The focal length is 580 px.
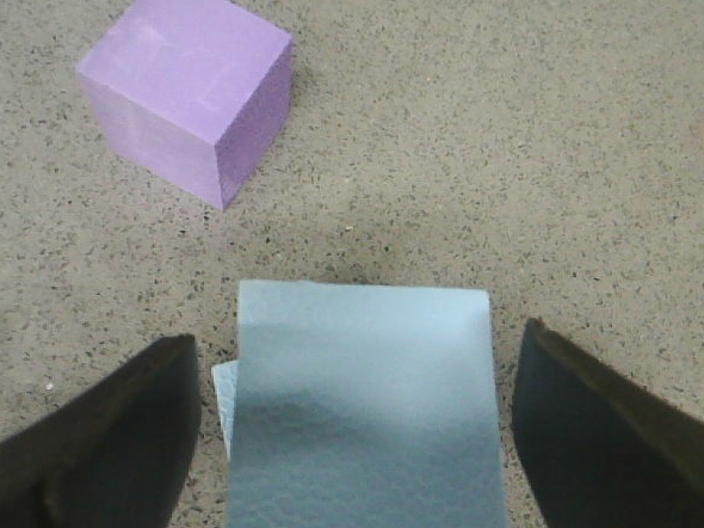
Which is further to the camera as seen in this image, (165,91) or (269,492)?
(165,91)

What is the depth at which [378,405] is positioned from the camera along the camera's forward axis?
11.7 cm

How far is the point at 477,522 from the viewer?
111mm

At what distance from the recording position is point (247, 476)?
110 millimetres

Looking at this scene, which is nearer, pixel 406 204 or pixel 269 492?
pixel 269 492

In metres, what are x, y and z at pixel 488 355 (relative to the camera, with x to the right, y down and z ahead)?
(0.028, 0.019, 0.122)

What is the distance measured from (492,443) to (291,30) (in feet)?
0.835

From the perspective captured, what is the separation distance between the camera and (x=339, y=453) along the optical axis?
0.371ft

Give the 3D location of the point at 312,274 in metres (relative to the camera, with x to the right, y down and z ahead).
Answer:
(-0.018, 0.005, 0.264)

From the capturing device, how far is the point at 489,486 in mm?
113

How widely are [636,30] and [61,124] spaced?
32.2cm

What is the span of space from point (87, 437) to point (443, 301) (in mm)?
75

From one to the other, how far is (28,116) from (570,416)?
0.878 ft

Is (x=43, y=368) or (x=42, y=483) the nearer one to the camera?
(x=42, y=483)

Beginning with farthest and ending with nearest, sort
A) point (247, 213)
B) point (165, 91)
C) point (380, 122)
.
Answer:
point (380, 122) → point (247, 213) → point (165, 91)

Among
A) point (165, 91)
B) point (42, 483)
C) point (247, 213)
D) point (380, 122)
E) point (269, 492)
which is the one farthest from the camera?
point (380, 122)

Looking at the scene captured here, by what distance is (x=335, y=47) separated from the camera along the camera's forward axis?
30.7 centimetres

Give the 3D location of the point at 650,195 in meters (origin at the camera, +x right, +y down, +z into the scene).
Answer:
(0.157, -0.036, 0.307)

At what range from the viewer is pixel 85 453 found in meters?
0.073

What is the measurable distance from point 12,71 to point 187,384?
24.0 centimetres

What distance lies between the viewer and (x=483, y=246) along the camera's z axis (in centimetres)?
28.2

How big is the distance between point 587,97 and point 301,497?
0.288 metres

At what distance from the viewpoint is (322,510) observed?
0.109 meters
